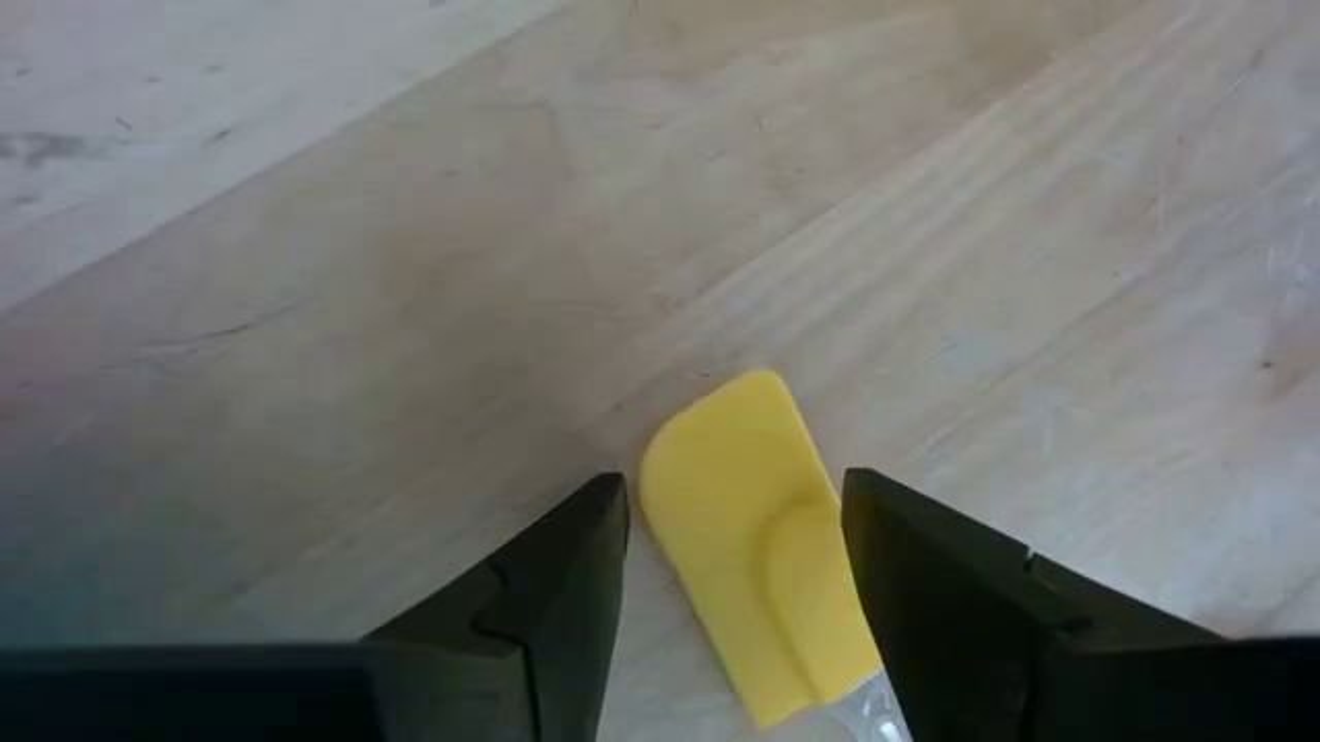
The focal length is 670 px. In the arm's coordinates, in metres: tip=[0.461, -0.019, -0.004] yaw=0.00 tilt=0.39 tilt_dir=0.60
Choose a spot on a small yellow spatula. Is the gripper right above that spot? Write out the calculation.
Small yellow spatula: at (739, 501)
Spot straight below the gripper: (727, 494)
Gap right in the image: about -0.001 m
Gap up in the image: about 0.001 m
Image right, in the arm's axes = (cos(yaw), sin(yaw)) = (cos(0.00), sin(0.00)) = (1.000, 0.000)
Image up, in the arm's axes = (-sin(yaw), cos(yaw)) = (0.000, 1.000)
Move = gap right * image right + gap up * image up = -0.001 * (1.000, 0.000) + 0.001 * (0.000, 1.000) = (-0.001, 0.001) m
New position = tip + move = (0.461, -0.019) + (-0.001, 0.001) = (0.460, -0.018) m
Distance to move = sqrt((-0.001)^2 + 0.001^2) = 0.001 m
Lined up (within 0.02 m)? 0.001 < 0.02, so yes
